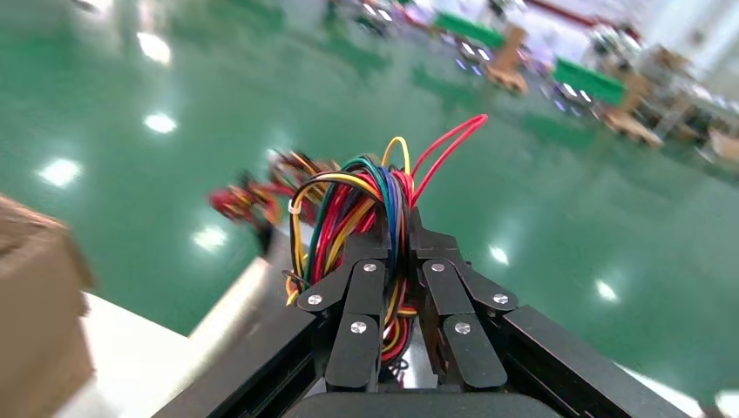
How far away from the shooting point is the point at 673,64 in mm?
4474

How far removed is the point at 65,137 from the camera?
1.920 meters

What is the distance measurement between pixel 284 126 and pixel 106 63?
1338 mm

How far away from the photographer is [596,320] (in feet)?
6.277

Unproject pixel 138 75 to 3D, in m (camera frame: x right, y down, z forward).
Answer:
(-1.608, -0.951, 2.596)

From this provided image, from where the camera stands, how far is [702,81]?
4516 mm

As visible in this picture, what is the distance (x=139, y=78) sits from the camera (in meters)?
2.555

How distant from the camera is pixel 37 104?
2055mm

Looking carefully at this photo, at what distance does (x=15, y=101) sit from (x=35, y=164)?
0.615 metres

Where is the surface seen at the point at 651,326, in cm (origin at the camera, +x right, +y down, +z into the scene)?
(146.5, 59.8, 197.5)

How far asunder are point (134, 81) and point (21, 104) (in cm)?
64.2

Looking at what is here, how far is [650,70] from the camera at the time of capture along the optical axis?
450.6cm

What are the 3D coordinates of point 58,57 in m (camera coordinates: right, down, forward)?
(-2.081, -1.038, 2.499)

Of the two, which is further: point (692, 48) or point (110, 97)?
point (692, 48)

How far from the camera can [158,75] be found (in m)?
2.647

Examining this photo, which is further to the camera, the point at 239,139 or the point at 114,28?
the point at 114,28

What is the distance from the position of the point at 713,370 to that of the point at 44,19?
481.9 centimetres

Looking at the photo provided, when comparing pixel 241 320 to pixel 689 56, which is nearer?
pixel 241 320

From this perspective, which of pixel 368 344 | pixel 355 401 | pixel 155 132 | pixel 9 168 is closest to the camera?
pixel 355 401

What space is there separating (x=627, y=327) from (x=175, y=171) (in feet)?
8.034

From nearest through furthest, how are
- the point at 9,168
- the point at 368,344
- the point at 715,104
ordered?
1. the point at 368,344
2. the point at 9,168
3. the point at 715,104

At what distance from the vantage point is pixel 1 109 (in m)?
1.951

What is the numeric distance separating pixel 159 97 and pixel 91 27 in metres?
1.255
